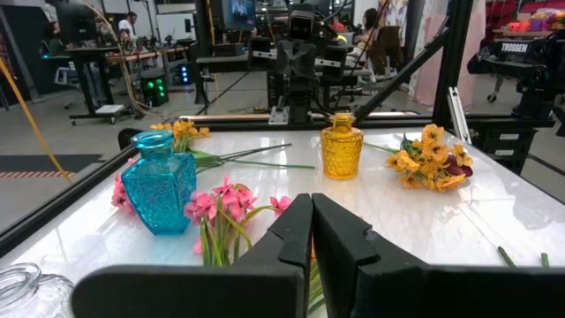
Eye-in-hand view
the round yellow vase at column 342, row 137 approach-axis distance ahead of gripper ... 0.348 metres
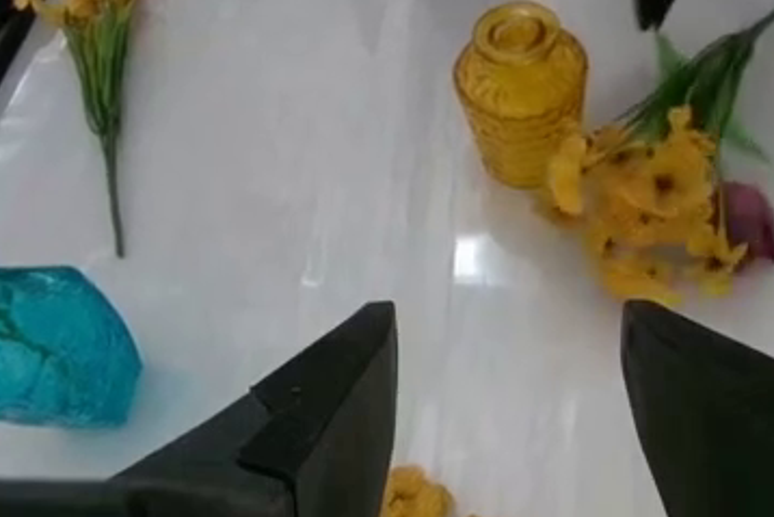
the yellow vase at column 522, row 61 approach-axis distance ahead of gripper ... 0.261 metres
